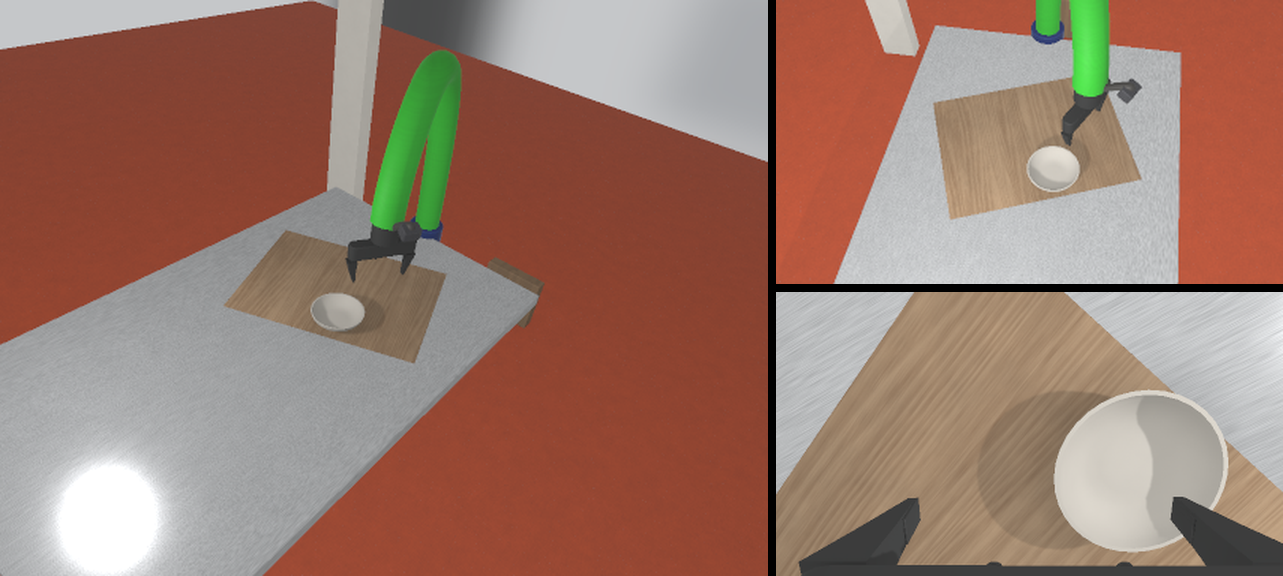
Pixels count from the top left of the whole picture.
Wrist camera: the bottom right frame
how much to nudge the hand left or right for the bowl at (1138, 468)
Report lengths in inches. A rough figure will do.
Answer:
Roughly 3 inches right.
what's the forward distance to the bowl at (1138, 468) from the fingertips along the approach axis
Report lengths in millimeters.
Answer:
Still 119 millimeters.
